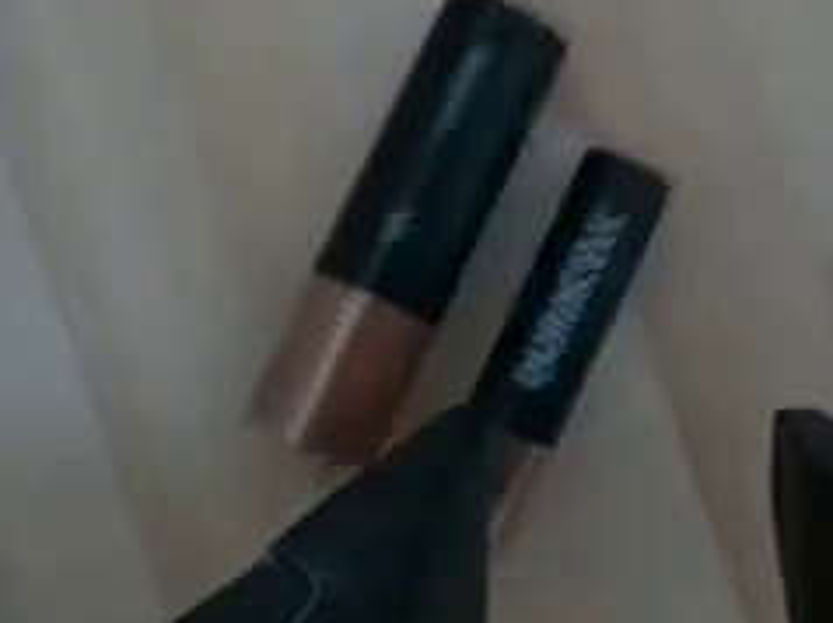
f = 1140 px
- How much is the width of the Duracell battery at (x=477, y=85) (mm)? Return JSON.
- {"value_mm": 13}
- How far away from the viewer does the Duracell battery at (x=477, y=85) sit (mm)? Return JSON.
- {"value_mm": 110}
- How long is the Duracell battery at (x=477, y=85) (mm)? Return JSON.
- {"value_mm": 48}
